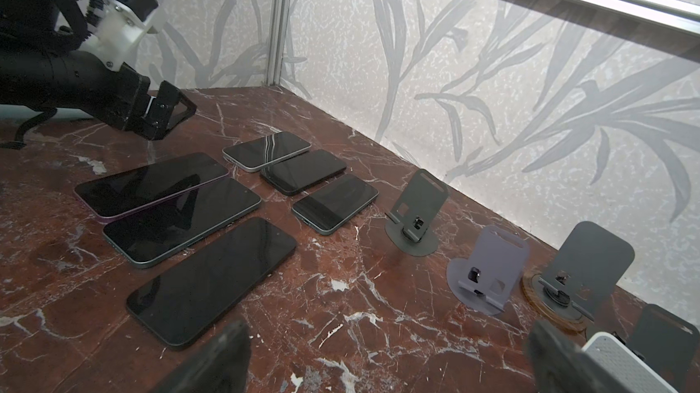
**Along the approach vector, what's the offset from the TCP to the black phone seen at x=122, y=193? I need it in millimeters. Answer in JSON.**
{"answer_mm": 224}

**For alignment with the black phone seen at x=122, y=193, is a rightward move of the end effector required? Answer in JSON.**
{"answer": false}

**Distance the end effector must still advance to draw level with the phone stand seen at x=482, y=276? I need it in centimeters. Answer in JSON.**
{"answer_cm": 19.1}

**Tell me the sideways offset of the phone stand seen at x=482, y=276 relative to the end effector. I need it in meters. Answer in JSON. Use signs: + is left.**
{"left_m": -0.123}

